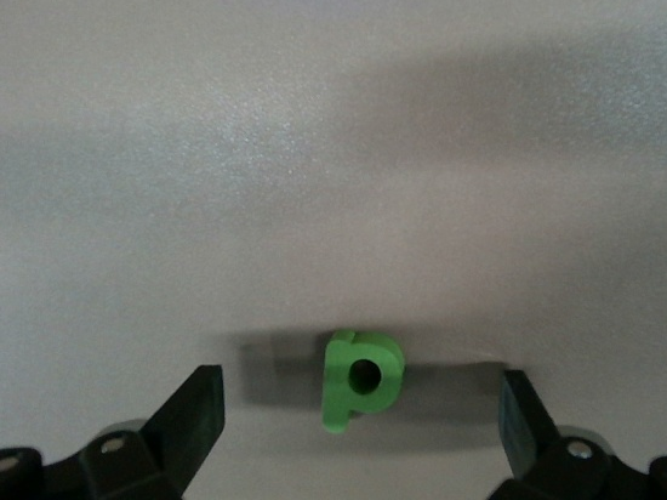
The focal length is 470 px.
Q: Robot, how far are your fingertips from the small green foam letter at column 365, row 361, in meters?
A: 0.019 m
